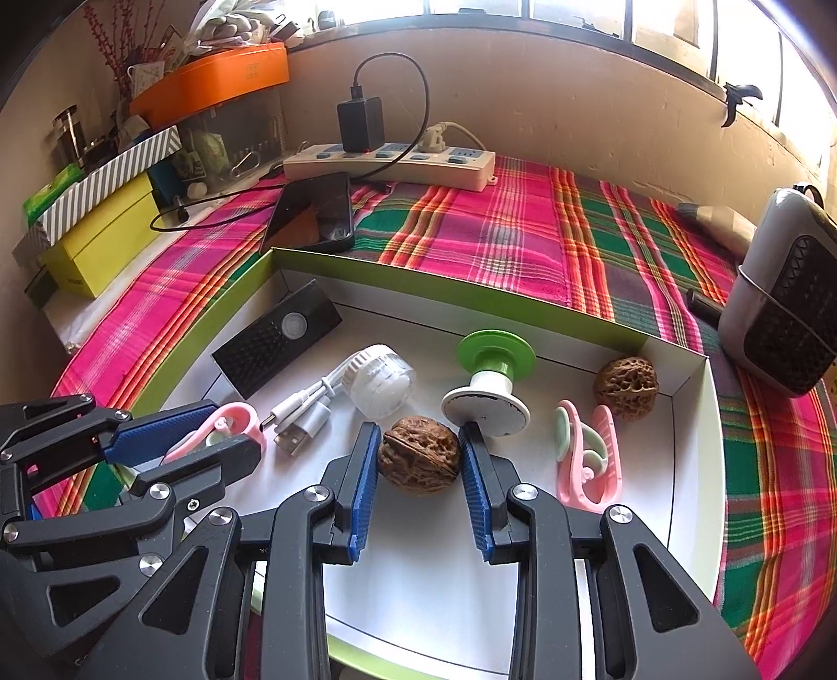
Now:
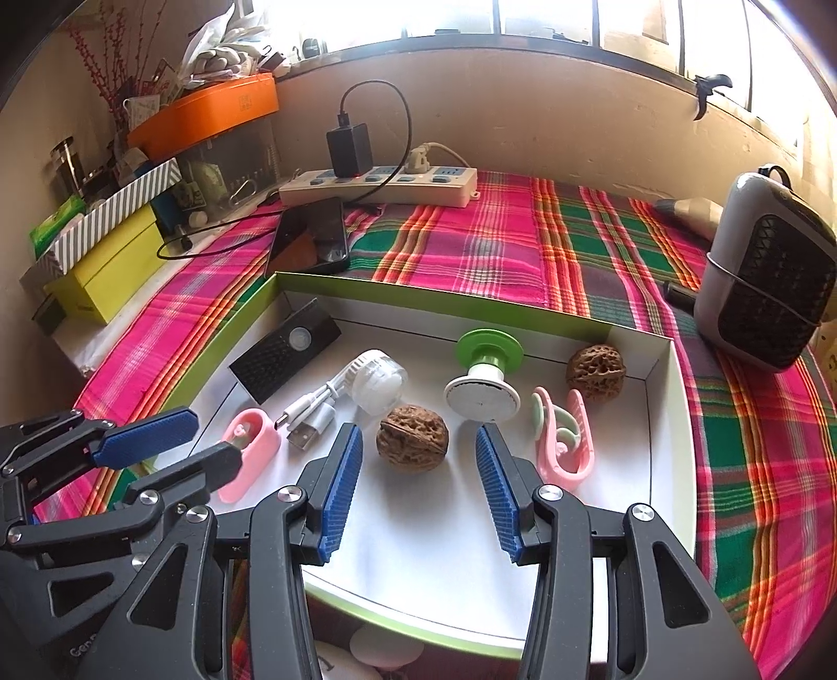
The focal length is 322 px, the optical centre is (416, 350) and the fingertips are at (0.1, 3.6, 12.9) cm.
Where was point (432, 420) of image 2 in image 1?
[446, 437]
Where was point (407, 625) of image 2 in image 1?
[396, 665]
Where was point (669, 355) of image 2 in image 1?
[703, 374]
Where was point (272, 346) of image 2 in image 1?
[262, 333]
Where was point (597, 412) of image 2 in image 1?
[623, 431]
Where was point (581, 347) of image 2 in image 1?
[613, 357]
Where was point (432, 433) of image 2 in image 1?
[446, 453]
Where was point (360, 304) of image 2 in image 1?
[364, 288]
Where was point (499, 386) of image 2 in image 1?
[505, 400]
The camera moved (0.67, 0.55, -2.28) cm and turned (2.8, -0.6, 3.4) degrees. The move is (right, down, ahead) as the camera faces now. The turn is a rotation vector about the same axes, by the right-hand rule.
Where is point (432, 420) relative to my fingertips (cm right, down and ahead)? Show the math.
Same point in image 1: (446, 437)
Lens distortion: small
With the camera's turn undone = (446, 437) rotated by (-2.8, 0.6, -3.4) degrees = (456, 452)
Disparity in y = 452 - 420 = 32 px
Pixels from centre = 452 - 350 = 102 px
Depth = (focal length * move down - pixels from centre * move ahead) / disparity = (322 * 0.55 - 102 * (-2.28)) / 32 = (177.1 - (-232.56)) / 32 = 409.66 / 32 = 12.8 cm
Right of the camera = (x - centre x) * depth / focal length = (432 - 416) * 12.8 / 322 = 0.6 cm
Down from the camera = (y - centre y) * depth / focal length = (420 - 350) * 12.8 / 322 = 2.8 cm
From the fingertips = (right, down, depth) - fingertips = (0.6, 2.8, 12.8) - (0.1, 3.6, 12.9) = (0.5, -0.8, -0.1) cm
If I closed now, would that point be between the fingertips? yes
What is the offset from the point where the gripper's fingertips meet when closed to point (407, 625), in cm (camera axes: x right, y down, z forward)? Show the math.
Same point in image 1: (396, 665)
Lens distortion: too large to triangulate
Depth ≈ 7.3 cm
Right of the camera ≈ -0.3 cm
Down from the camera ≈ 8.6 cm
From the fingertips = (right, down, depth) - fingertips = (-0.3, 8.6, 7.3) - (0.1, 3.6, 12.9) = (-0.4, 5.0, -5.6) cm
If I closed now, would that point be between the fingertips? no
